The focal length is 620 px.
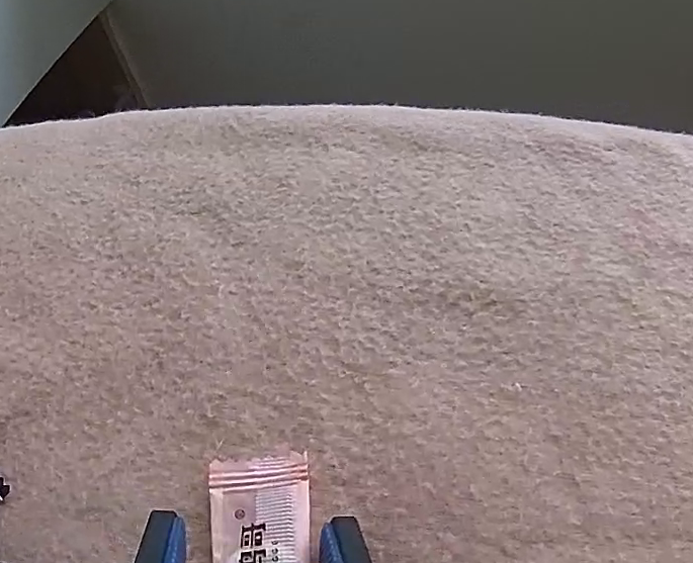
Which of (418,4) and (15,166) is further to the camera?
(418,4)

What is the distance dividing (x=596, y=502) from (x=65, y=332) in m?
0.145

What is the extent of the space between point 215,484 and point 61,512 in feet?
0.133

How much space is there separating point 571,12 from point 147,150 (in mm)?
525

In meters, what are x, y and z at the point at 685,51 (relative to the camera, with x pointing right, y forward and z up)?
(0.367, 0.563, 0.255)

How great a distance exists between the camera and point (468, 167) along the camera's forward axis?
185mm

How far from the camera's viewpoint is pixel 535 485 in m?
0.123

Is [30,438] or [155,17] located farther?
[155,17]

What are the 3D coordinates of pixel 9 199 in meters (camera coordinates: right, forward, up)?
(-0.123, 0.206, 0.034)

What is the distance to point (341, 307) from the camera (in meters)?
0.157

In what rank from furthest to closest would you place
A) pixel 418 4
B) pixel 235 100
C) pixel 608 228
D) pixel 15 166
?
1. pixel 235 100
2. pixel 418 4
3. pixel 15 166
4. pixel 608 228

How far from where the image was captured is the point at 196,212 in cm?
18.7

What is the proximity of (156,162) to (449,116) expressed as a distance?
0.100m

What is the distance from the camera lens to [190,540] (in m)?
0.123

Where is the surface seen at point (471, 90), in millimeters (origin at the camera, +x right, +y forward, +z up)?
(146, 678, 218)

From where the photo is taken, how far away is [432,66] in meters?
0.664

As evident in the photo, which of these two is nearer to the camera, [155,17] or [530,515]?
[530,515]

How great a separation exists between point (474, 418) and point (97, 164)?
0.518 feet

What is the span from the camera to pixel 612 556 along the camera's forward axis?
111 mm

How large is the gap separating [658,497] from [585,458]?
0.019 m

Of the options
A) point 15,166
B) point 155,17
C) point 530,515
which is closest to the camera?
point 530,515

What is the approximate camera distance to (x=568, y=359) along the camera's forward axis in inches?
5.56

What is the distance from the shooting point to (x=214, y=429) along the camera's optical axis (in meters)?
0.139
